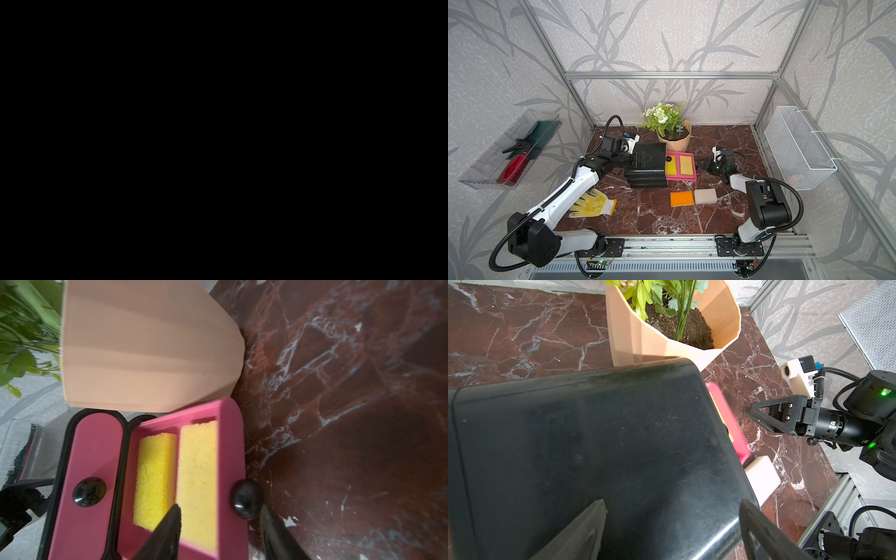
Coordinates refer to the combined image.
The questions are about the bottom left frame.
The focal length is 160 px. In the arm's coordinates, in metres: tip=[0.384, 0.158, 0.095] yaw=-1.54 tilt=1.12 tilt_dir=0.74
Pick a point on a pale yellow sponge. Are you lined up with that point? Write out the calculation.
Pale yellow sponge: pixel (197, 485)
Going straight down, the gripper lands at: (257, 504)
Gap right in the picture: about -0.054 m
Gap up in the picture: about 0.010 m
Picture right, in the arm's axes = (cos(yaw), sin(yaw)) = (cos(-1.54), sin(-1.54)) = (0.031, -1.000)
Picture up, in the arm's axes = (-sin(yaw), cos(yaw)) = (1.000, 0.031)
Move = gap right * picture right + gap up * picture up = -0.054 * (0.031, -1.000) + 0.010 * (1.000, 0.031) = (0.008, 0.054) m
Target = tip + move = (0.384, 0.158) + (0.008, 0.054) = (0.392, 0.212) m
Length of the move = sqrt(0.008^2 + 0.054^2) = 0.055 m
Lined up (within 0.02 m)? 0.055 >= 0.02, so no
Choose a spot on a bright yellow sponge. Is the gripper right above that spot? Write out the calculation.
Bright yellow sponge: pixel (154, 478)
Going straight down, the gripper lands at: (257, 504)
Gap right in the picture: about -0.124 m
Gap up in the picture: about 0.014 m
Picture right, in the arm's axes = (cos(yaw), sin(yaw)) = (cos(-1.54), sin(-1.54)) = (0.031, -1.000)
Picture up, in the arm's axes = (-sin(yaw), cos(yaw)) = (1.000, 0.031)
Move = gap right * picture right + gap up * picture up = -0.124 * (0.031, -1.000) + 0.014 * (1.000, 0.031) = (0.010, 0.124) m
Target = tip + move = (0.384, 0.158) + (0.010, 0.124) = (0.394, 0.282) m
Length of the move = sqrt(0.010^2 + 0.124^2) = 0.124 m
Lined up (within 0.02 m)? 0.124 >= 0.02, so no
